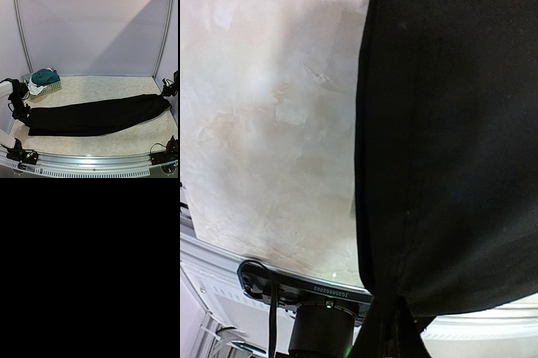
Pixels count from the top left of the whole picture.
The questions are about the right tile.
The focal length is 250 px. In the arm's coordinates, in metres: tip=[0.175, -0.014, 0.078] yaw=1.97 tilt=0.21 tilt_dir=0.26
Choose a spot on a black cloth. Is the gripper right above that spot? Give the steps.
Black cloth: pixel (486, 149)
Spot straight below the gripper: (392, 195)
Offset right in the picture ≈ 0.051 m
Offset up in the picture ≈ 0.032 m
Picture right, in the arm's axes = (cos(yaw), sin(yaw)) = (cos(1.97), sin(1.97)) = (-0.389, 0.921)
Picture up, in the arm's axes = (-sin(yaw), cos(yaw)) = (-0.921, -0.389)
Move = offset right · picture right + offset up · picture up = 0.051 · (-0.389, 0.921) + 0.032 · (-0.921, -0.389) = (-0.049, 0.035) m
Target = tip + move = (0.175, -0.014) + (-0.049, 0.035) = (0.126, 0.021) m
Length of the move = √((-0.049)² + 0.035²) = 0.060 m
Lined up (within 0.02 m)? 0.060 ≥ 0.02, so no
